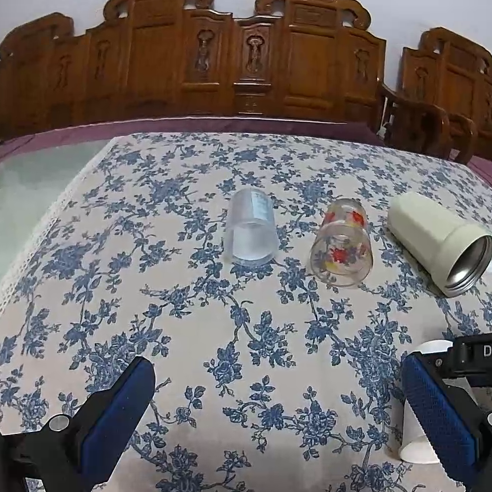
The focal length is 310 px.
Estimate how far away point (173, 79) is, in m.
1.079
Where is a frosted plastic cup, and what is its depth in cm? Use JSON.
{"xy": [249, 231], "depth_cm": 32.8}
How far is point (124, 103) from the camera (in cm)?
109.2
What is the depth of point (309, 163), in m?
0.567
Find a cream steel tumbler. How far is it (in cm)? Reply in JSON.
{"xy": [438, 242], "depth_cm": 30.9}
